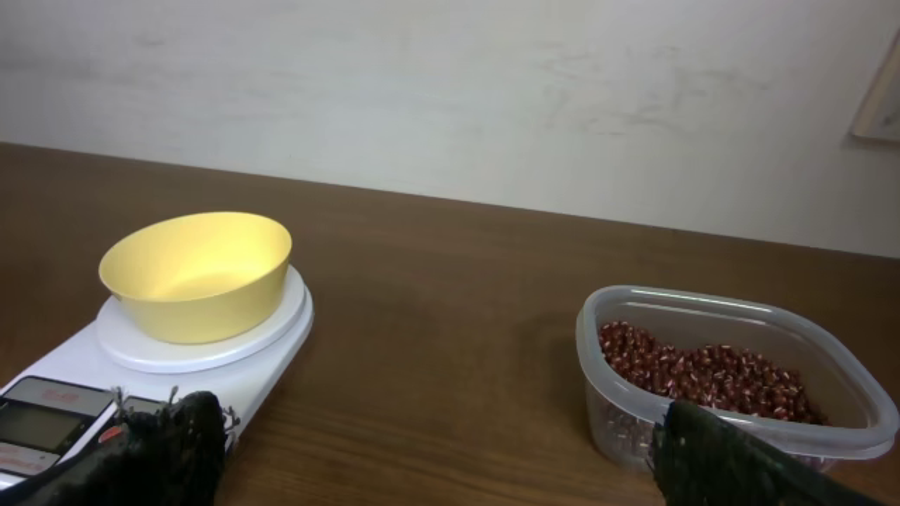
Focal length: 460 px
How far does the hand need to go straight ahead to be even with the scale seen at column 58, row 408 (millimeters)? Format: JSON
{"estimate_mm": 134}
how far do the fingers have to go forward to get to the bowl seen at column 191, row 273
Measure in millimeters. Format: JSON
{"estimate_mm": 246}
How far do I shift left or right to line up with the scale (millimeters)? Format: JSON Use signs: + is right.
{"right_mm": -233}
